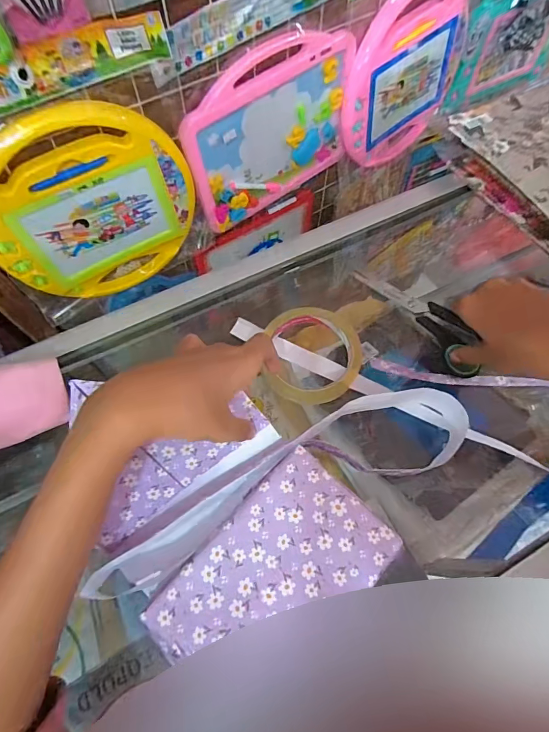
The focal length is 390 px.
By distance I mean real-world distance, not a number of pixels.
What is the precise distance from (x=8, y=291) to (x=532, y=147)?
710 millimetres

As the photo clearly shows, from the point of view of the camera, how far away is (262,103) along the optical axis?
0.567 m

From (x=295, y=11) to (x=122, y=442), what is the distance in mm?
591

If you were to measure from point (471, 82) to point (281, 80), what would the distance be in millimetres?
478

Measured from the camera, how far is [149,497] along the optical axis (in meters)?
0.286

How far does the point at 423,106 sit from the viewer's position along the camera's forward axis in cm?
74.0

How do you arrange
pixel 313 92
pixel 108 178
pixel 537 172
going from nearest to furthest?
pixel 537 172 → pixel 108 178 → pixel 313 92

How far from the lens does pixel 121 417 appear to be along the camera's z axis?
194mm

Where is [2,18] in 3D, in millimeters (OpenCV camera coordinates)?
(-246, -314, 351)

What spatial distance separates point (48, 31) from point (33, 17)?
0.049ft

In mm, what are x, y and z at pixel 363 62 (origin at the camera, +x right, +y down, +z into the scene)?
(137, -467, 598)

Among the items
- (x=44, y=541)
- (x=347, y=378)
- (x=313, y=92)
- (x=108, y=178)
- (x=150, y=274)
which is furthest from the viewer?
(x=150, y=274)

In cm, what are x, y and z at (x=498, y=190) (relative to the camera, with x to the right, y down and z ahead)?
(25.6, -20.1, 44.4)

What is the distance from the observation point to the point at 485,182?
1.474 ft

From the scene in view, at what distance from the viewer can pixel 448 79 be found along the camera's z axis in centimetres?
72.9

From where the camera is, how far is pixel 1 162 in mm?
438

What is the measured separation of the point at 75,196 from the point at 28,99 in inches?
4.31

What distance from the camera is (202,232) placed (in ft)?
2.260

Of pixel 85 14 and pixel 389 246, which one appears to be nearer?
pixel 85 14

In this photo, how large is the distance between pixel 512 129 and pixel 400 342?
275 millimetres

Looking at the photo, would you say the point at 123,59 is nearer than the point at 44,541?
No

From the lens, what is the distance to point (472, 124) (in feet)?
1.476

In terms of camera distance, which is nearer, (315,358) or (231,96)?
(315,358)
